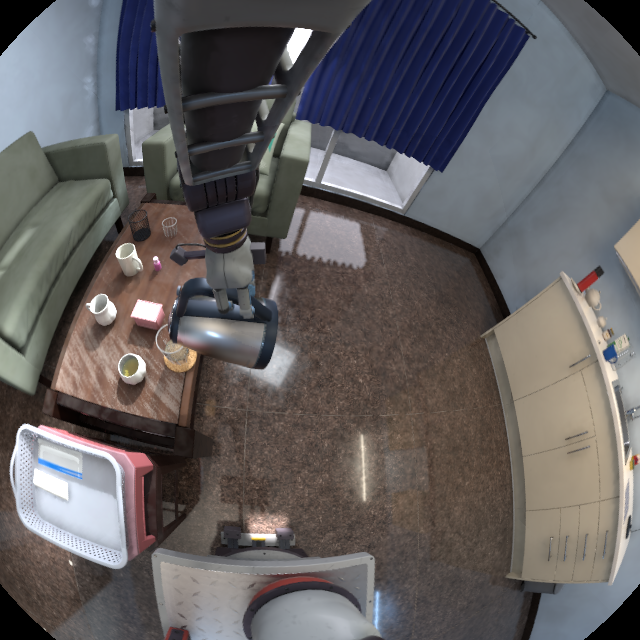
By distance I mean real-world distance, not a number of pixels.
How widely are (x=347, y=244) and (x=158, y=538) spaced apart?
1.970 meters

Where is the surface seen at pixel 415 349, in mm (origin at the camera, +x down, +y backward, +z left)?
(189, -1518, -613)

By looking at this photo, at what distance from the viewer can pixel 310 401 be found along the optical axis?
1.156m

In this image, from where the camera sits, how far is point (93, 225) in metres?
0.882

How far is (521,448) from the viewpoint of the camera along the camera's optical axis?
1.233m

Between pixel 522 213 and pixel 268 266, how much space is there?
261.2 cm

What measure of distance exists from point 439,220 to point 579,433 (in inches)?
88.47

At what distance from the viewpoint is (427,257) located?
6.970 feet

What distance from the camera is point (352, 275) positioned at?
1675 mm

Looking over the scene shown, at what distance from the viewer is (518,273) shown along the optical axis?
1956mm

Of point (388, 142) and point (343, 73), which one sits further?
point (388, 142)

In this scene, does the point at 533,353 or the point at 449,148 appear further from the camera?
the point at 449,148

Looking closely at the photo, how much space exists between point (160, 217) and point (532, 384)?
2.365 meters

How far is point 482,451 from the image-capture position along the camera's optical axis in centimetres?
127.0

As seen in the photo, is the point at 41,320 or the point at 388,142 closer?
the point at 41,320

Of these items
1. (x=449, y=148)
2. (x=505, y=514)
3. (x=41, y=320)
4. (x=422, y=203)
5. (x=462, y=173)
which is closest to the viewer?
(x=41, y=320)

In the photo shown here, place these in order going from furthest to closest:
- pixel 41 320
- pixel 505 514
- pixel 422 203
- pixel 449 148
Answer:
pixel 422 203 → pixel 449 148 → pixel 505 514 → pixel 41 320

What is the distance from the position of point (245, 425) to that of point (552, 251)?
9.101ft

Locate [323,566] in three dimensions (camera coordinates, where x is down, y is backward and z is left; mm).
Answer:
(377, -249, -5)

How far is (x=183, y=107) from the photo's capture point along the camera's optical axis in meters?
0.072

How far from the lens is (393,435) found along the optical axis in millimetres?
1181

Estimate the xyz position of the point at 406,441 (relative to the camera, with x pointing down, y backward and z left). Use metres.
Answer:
(0.654, -1.182, -0.465)

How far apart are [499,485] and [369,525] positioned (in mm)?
1074
